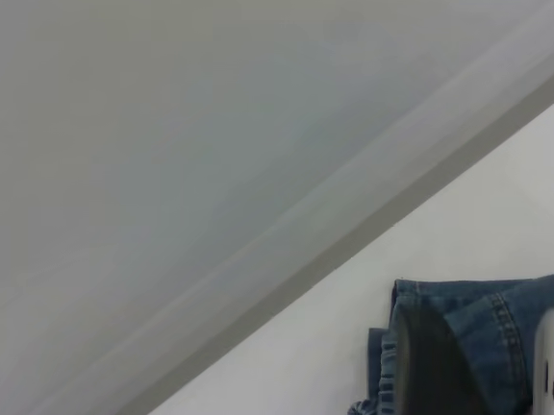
Input: How far does the point at x=435, y=382 lie from the point of view of this shot? Answer in m.
Output: Looking through the camera, the point at x=435, y=382 is about 0.093 m away.
Input: The point at x=489, y=217 — depth? Answer in m.
Output: In this image, the depth of the point at x=489, y=217 is roughly 0.556 m.
Input: At what distance from the camera does the point at x=435, y=135 appear? Answer in m.
Output: The z-distance from the camera to the point at x=435, y=135 is 0.624 m.
Input: What's the depth of the point at x=163, y=56 in this frame? Answer in m.
Output: In this image, the depth of the point at x=163, y=56 is roughly 0.373 m.
Input: Work out how far the point at x=494, y=36 is from the camera's viewpoint. Answer in m.
Output: As far as I can tell, the point at x=494, y=36 is 0.573 m from the camera.
Input: distance from the point at x=489, y=217 to the point at x=388, y=66? Answer in m.
Output: The vector from the point at x=489, y=217 to the point at x=388, y=66 has a length of 0.173 m.
Input: If I'm looking through this camera, how far away is the point at x=11, y=389? Answer in m.
Output: Looking through the camera, the point at x=11, y=389 is about 0.521 m away.
